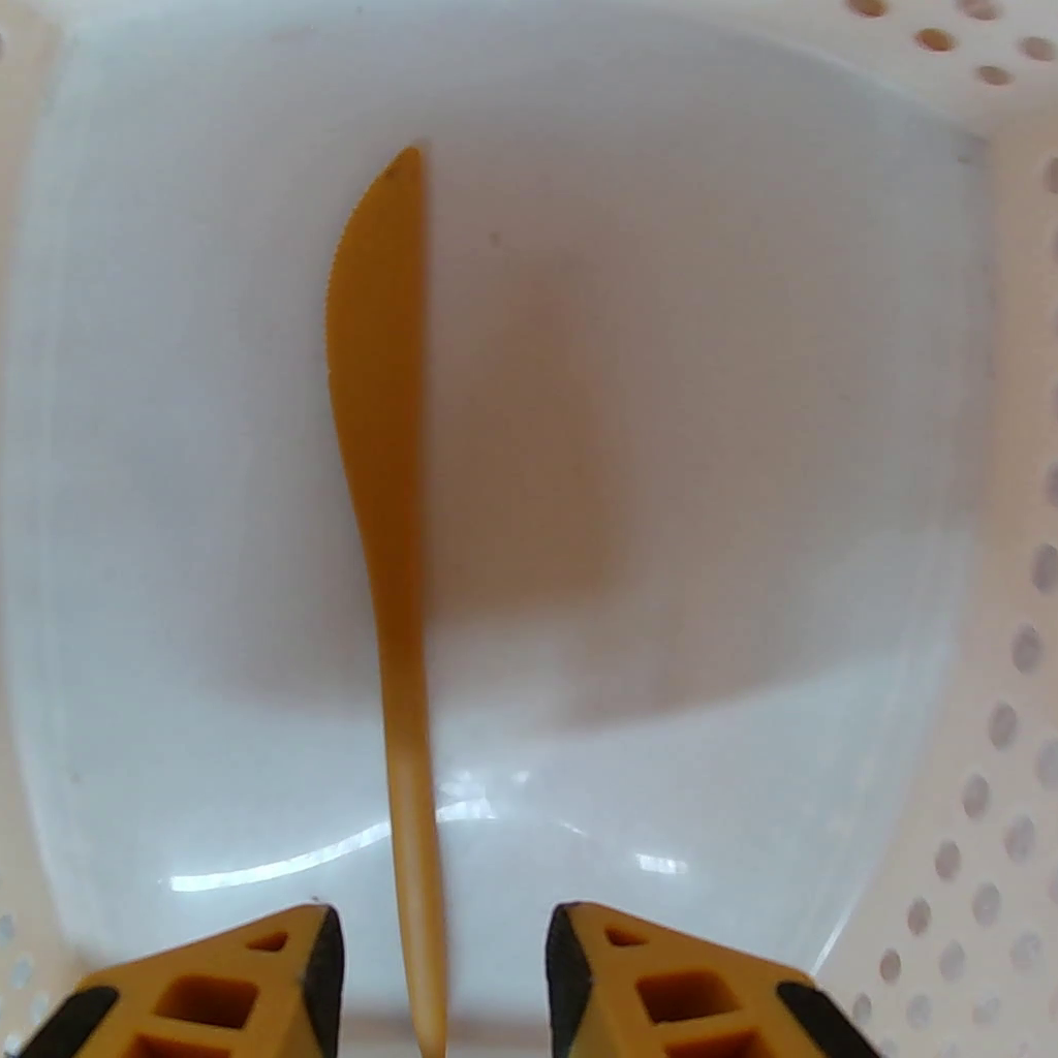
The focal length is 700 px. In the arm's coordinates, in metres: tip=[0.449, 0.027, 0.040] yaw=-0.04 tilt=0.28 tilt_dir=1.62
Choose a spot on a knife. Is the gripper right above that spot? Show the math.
Knife: pixel (379, 465)
Spot straight below the gripper: (447, 804)
Gap right in the image ~ -0.010 m
Gap up in the image ~ 0.060 m
Image right, in the arm's axes = (cos(yaw), sin(yaw)) = (cos(-0.04), sin(-0.04)) = (0.999, -0.040)
Image up, in the arm's axes = (-sin(yaw), cos(yaw)) = (0.040, 0.999)
Move = gap right * image right + gap up * image up = -0.010 * (0.999, -0.040) + 0.060 * (0.040, 0.999) = (-0.008, 0.060) m
New position = tip + move = (0.449, 0.027) + (-0.008, 0.060) = (0.441, 0.087) m
Length of the move = sqrt((-0.008)**2 + 0.060**2) = 0.061 m
Lined up (within 0.02 m)? 0.061 >= 0.02, so no
